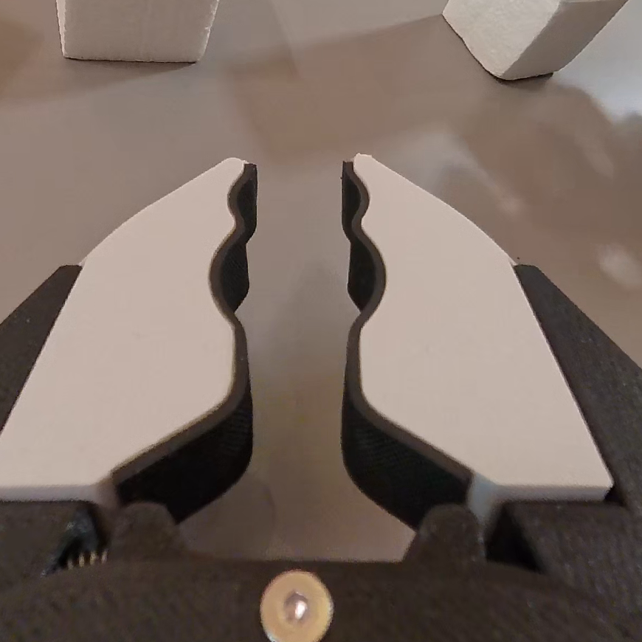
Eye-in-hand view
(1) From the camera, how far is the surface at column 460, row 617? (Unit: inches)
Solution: about 2.2 in
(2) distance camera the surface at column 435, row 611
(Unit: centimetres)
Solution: about 5.6 cm
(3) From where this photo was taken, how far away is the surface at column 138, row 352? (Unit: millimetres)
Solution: about 80 mm
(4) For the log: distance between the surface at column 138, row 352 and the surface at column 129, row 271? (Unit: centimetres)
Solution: about 1.7 cm
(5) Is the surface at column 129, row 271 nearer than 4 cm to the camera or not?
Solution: no
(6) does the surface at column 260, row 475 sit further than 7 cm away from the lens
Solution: yes
